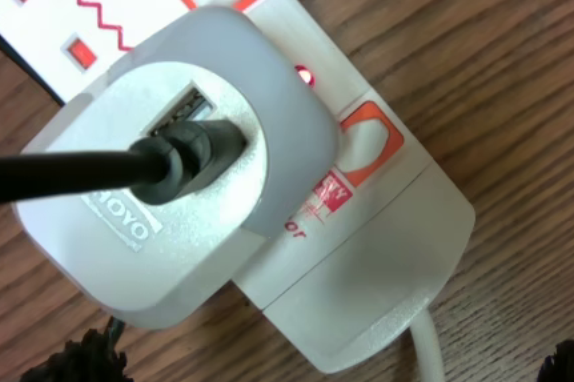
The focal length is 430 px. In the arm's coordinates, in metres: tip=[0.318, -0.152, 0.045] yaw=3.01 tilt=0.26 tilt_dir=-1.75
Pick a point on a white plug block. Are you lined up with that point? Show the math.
White plug block: pixel (195, 232)
Where the gripper would land: (342, 310)
Gap right in the picture: about -0.028 m
Gap up in the picture: about 0.031 m
Picture right, in the arm's axes = (cos(yaw), sin(yaw)) = (cos(3.01), sin(3.01)) = (-0.991, 0.131)
Picture up, in the arm's axes = (-sin(yaw), cos(yaw)) = (-0.131, -0.991)
Move = gap right * picture right + gap up * picture up = -0.028 * (-0.991, 0.131) + 0.031 * (-0.131, -0.991) = (0.024, -0.034) m
New position = tip + move = (0.318, -0.152) + (0.024, -0.034) = (0.342, -0.186) m
Length of the move = sqrt(0.024^2 + (-0.034)^2) = 0.042 m
Lined up (within 0.02 m)? 0.042 >= 0.02, so no
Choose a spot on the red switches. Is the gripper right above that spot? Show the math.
Red switches: pixel (369, 135)
Where the gripper would land: (342, 310)
Gap right in the picture: about 0.008 m
Gap up in the picture: about 0.048 m
Picture right, in the arm's axes = (cos(yaw), sin(yaw)) = (cos(3.01), sin(3.01)) = (-0.991, 0.131)
Picture up, in the arm's axes = (-sin(yaw), cos(yaw)) = (-0.131, -0.991)
Move = gap right * picture right + gap up * picture up = 0.008 * (-0.991, 0.131) + 0.048 * (-0.131, -0.991) = (-0.014, -0.047) m
New position = tip + move = (0.318, -0.152) + (-0.014, -0.047) = (0.304, -0.199) m
Length of the move = sqrt((-0.014)^2 + (-0.047)^2) = 0.049 m
Lined up (within 0.02 m)? 0.049 >= 0.02, so no
